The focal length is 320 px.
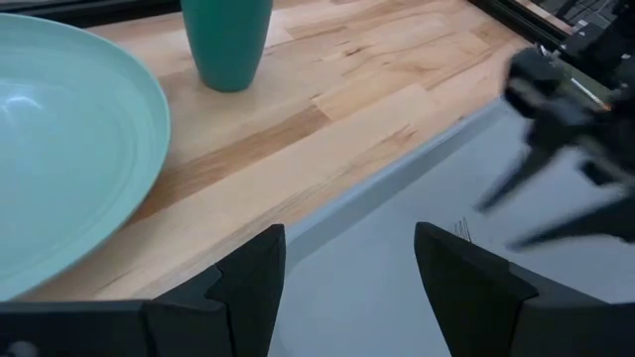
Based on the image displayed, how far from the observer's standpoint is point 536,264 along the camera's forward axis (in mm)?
286

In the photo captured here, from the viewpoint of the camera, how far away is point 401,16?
50.2 cm

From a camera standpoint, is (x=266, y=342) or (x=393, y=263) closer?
(x=266, y=342)

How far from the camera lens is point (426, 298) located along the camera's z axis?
24.0cm

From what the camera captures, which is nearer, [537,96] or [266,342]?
[266,342]

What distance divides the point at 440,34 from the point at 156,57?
0.410 metres

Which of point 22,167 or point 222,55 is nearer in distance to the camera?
point 22,167

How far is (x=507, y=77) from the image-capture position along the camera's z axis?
238 mm

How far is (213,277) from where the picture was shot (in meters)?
0.069

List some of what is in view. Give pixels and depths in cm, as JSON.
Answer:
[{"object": "tray", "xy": [347, 268], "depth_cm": 24.0}]

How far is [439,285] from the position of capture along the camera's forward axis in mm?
89

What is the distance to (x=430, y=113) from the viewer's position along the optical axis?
376 mm

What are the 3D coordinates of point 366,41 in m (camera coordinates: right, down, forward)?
(0.063, -0.191, 0.435)

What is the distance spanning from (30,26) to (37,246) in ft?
0.626

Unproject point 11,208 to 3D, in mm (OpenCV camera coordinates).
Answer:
(-198, 17, 204)

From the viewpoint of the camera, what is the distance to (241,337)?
0.216ft

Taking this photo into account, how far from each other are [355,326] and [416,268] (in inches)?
2.81

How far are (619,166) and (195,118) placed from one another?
31.2 centimetres
